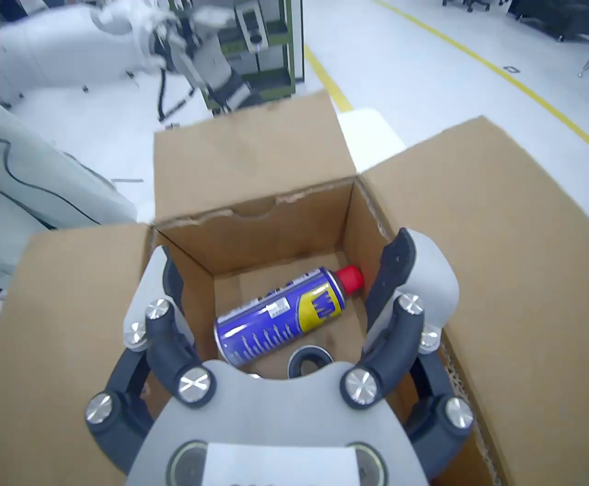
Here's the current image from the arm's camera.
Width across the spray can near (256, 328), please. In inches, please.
2.4 inches

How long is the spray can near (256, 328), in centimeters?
18.7 centimeters

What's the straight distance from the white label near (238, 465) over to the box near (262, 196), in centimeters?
20.7 centimeters

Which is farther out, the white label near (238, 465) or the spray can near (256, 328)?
the spray can

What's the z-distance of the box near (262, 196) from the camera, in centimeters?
22.9 centimeters

